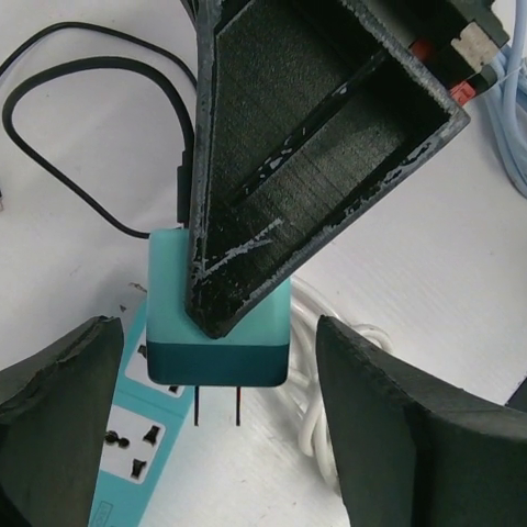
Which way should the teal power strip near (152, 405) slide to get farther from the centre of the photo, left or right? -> left
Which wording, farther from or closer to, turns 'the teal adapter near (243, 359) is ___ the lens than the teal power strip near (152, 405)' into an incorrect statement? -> farther from
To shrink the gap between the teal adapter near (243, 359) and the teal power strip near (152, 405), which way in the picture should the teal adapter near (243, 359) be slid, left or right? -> left
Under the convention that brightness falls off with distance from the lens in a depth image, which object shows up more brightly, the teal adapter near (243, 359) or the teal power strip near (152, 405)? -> the teal adapter
